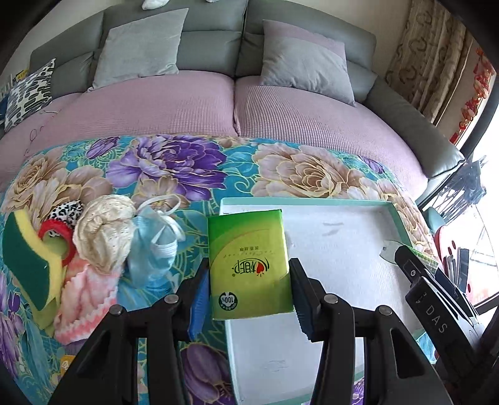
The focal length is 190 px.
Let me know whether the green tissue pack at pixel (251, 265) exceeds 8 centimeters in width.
no
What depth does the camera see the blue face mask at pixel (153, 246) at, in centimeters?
around 15.9 centimeters
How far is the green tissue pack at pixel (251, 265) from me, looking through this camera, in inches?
around 4.0 inches
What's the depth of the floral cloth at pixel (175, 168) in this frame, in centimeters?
around 26.7 centimeters
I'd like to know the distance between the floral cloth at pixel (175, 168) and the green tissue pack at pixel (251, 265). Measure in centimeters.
around 22.1 centimeters
